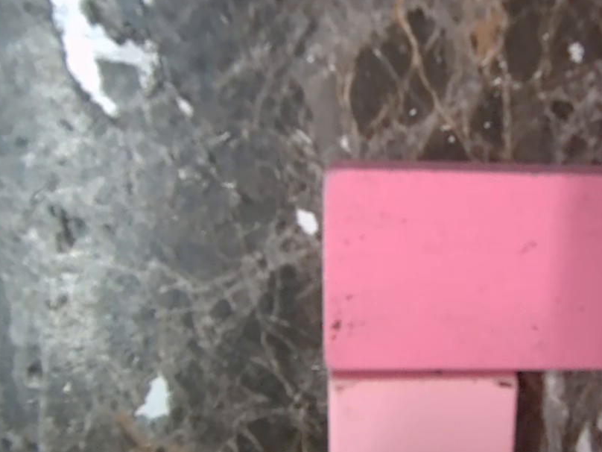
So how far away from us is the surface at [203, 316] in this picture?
about 9.4 centimeters
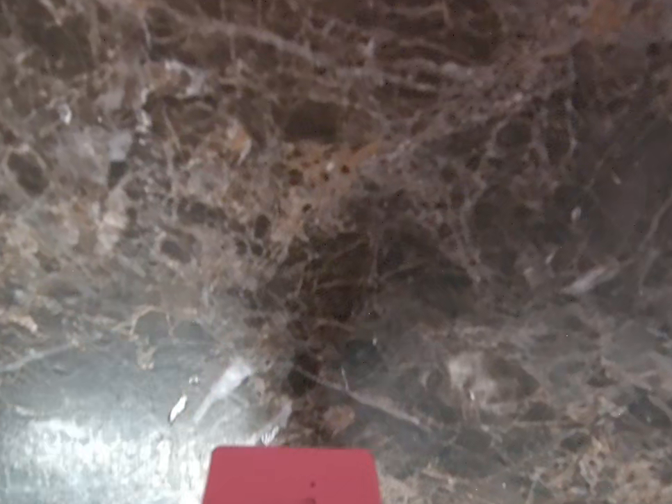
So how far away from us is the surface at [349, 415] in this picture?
about 13.0 centimeters
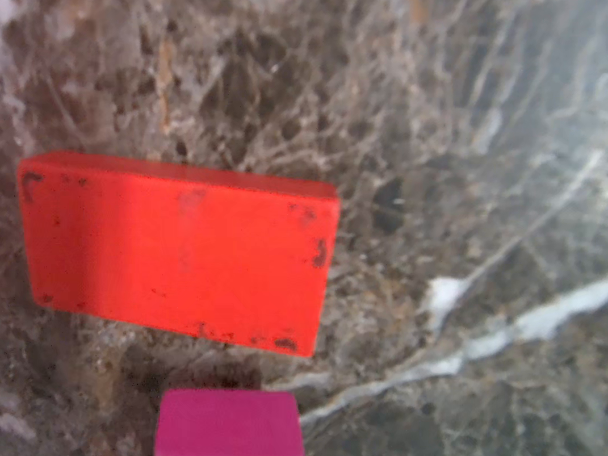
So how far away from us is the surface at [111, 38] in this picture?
about 7.2 centimeters
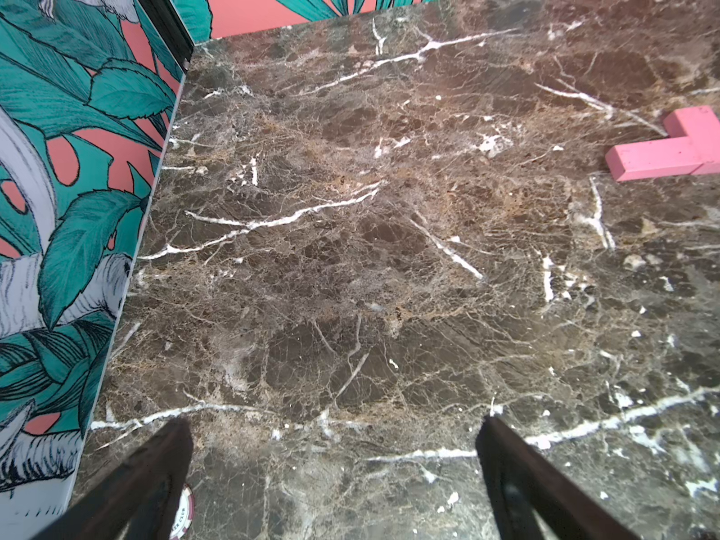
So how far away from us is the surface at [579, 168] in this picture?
about 31.6 centimeters
